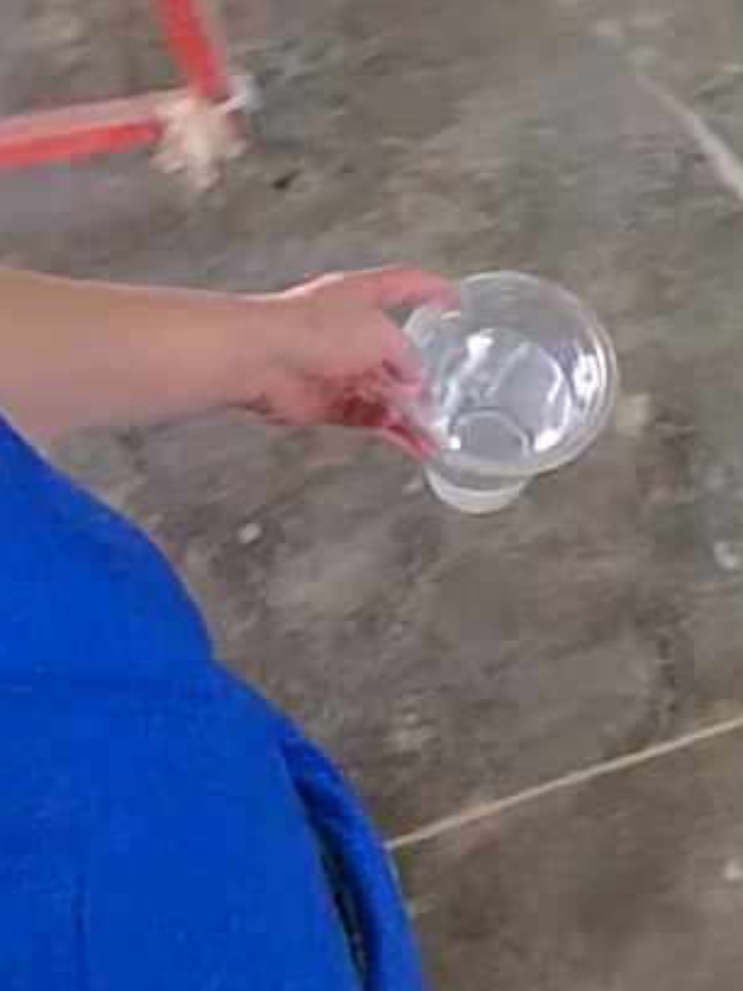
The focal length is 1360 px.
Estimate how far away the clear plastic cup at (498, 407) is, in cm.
75.4
